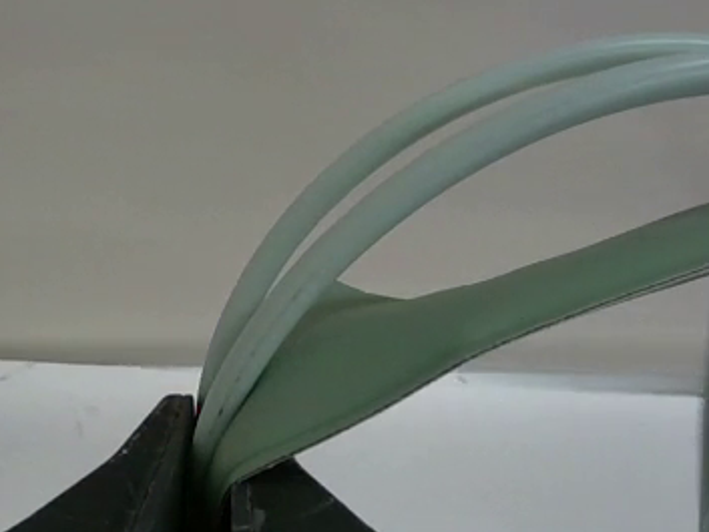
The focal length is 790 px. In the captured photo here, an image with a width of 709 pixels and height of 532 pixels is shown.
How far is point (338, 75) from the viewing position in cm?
50.6

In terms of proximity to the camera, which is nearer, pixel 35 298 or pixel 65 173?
pixel 65 173

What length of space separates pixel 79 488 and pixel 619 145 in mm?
567

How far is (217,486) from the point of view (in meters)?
0.111

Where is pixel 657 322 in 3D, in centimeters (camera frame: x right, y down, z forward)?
(29.8, 5.8, 81.7)

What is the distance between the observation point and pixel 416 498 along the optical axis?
70.5cm

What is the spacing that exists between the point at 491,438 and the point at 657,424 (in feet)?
0.636

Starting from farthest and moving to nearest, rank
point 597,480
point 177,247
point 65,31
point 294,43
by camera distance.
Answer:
point 597,480
point 177,247
point 294,43
point 65,31

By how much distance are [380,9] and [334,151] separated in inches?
4.42

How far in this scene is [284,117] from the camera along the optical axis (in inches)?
20.65

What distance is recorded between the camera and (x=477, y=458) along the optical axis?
29.56 inches

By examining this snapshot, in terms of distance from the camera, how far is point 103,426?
2.166 feet

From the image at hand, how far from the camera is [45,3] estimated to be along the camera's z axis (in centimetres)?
43.0

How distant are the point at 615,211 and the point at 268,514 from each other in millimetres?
617

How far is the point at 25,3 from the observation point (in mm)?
427

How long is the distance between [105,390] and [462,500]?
0.340 m

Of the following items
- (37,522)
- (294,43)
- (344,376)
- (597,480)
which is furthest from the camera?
(597,480)

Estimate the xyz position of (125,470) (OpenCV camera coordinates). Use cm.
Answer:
(-3.0, 2.7, 9.9)

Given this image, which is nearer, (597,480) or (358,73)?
(358,73)

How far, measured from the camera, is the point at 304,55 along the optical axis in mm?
489

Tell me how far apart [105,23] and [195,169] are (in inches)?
5.05

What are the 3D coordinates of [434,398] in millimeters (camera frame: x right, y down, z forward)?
(78, 131, 782)

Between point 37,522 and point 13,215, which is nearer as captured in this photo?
point 37,522
